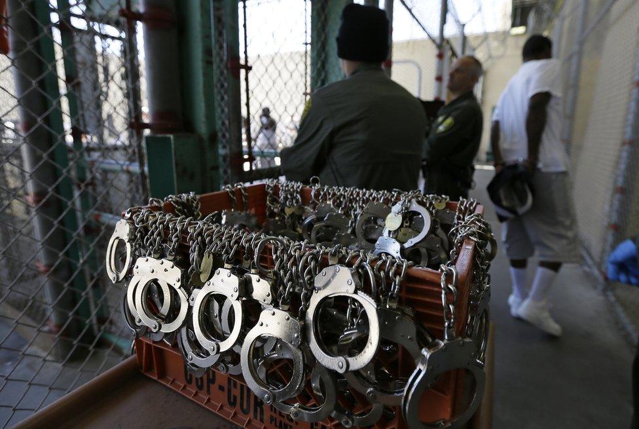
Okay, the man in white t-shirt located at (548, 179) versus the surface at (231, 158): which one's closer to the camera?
The surface at (231, 158), it seems.

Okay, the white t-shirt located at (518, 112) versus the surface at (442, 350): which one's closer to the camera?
The surface at (442, 350), it seems.

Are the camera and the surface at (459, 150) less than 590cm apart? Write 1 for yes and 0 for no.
1

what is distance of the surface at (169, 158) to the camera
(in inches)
The surface at (169, 158) sits about 73.4in away.

